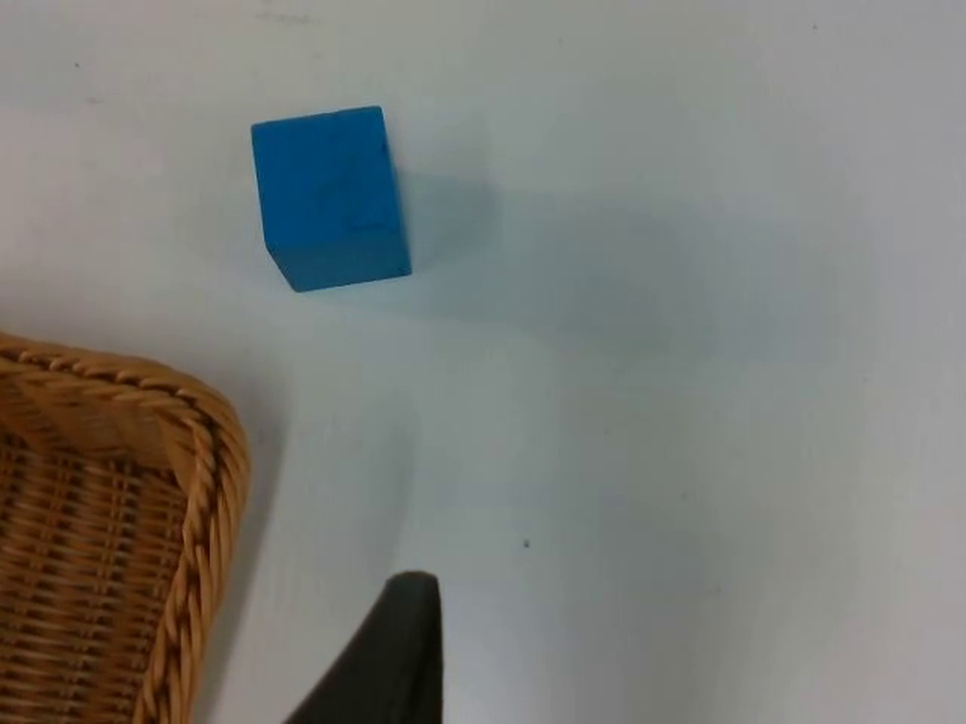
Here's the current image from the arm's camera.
What's the camera depth reading for the blue cube near (329, 195)? In inches, please.
Along the camera's viewing axis, the blue cube near (329, 195) is 13.3 in out.
I'm curious how wide the blue cube near (329, 195) is. In inches, please.
To fit around the blue cube near (329, 195), the fingers should spread 2.0 in.
